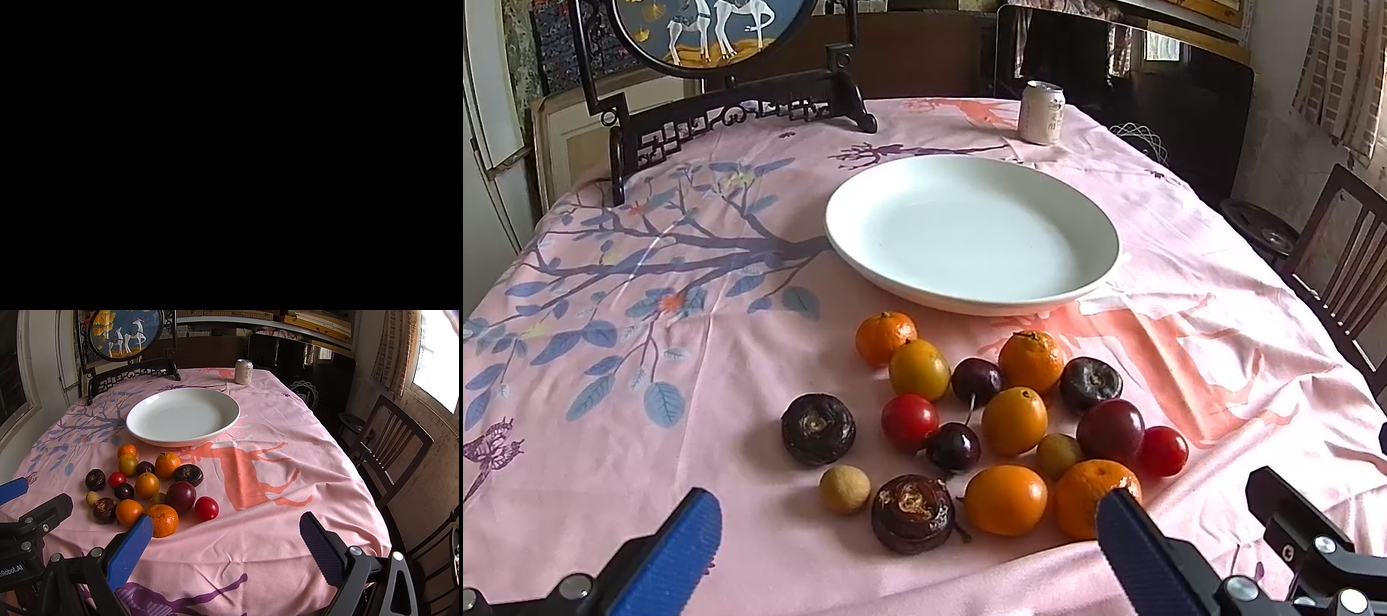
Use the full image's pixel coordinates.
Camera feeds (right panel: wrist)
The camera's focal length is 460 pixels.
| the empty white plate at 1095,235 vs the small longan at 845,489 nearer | The small longan. |
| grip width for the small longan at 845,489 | 1.0 in. |
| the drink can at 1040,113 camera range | 22.7 in. |
